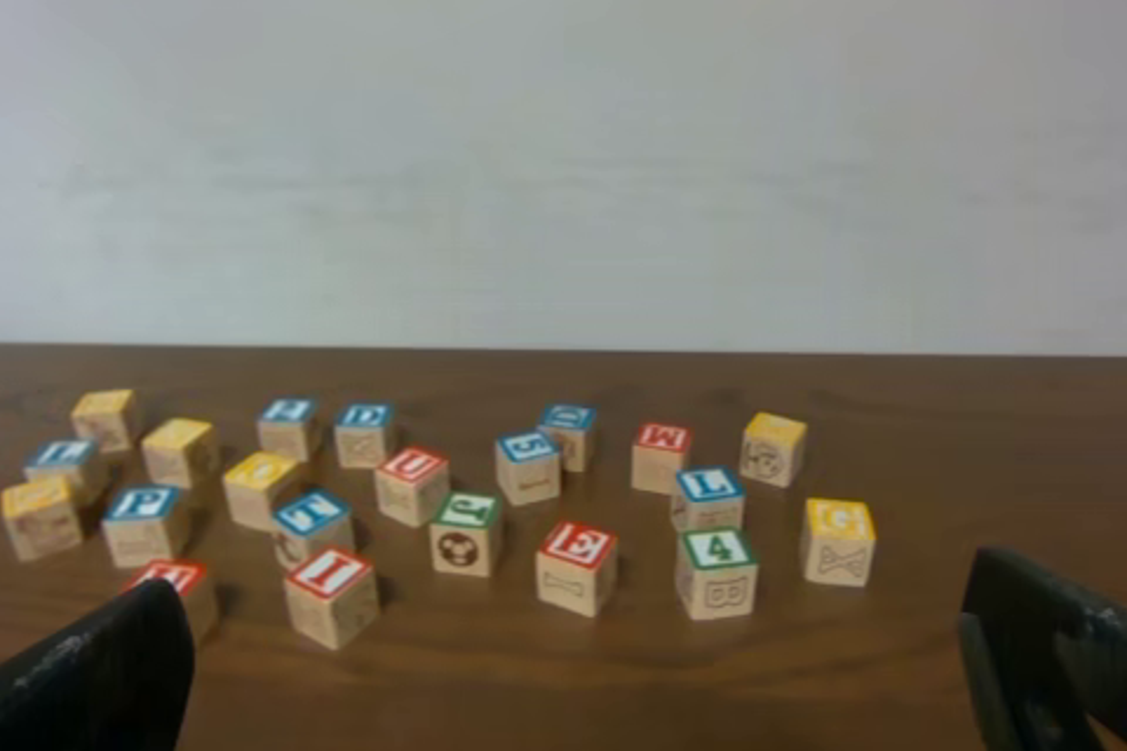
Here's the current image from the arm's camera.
To reach the light-wood cube near (576, 557) starting at the yellow-faced cube near (775, 432), which would be the wrong way to move in the image, left or right? Return JSON.
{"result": "right"}
If the light-wood cube near (576, 557) shifted slightly left in the frame, would the horizontal distance between the light-wood cube near (576, 557) and the yellow-faced cube near (775, 432) shrink? Return JSON.
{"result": "no"}
To crop the light-wood cube near (576, 557) out of the photo while keeping the yellow-faced cube near (775, 432), which edge should you trim from: top or bottom? Return JSON.
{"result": "bottom"}
